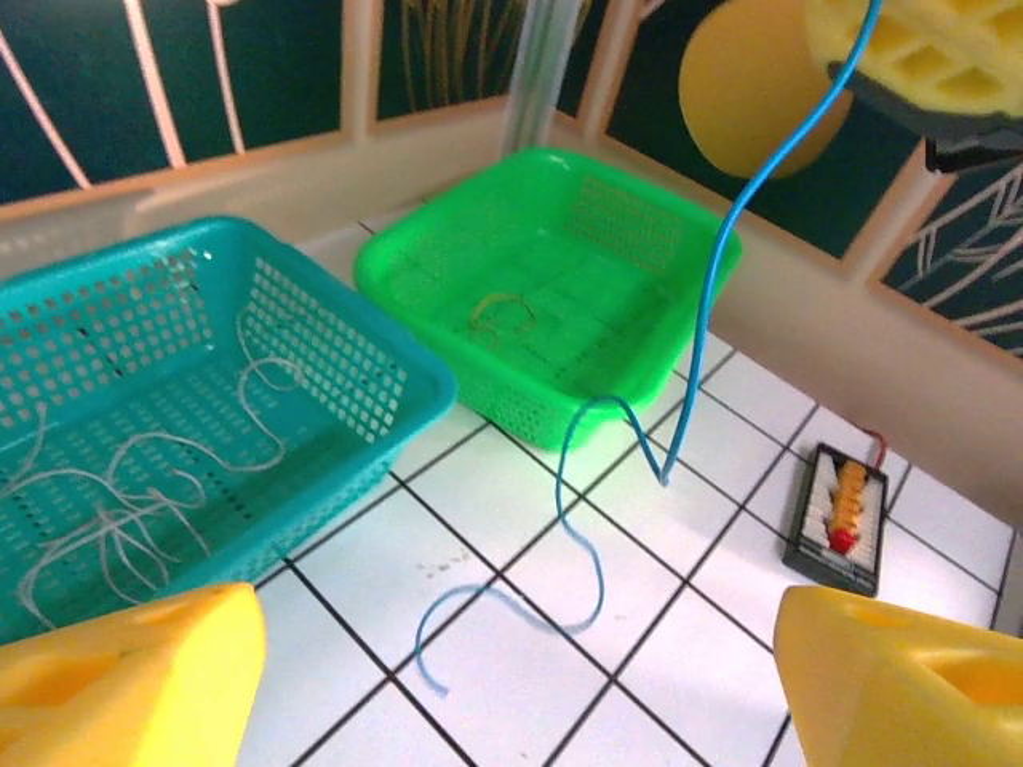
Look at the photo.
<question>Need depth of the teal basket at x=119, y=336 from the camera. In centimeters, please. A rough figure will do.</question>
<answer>46</answer>
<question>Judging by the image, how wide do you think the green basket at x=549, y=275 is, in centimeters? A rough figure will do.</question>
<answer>26</answer>
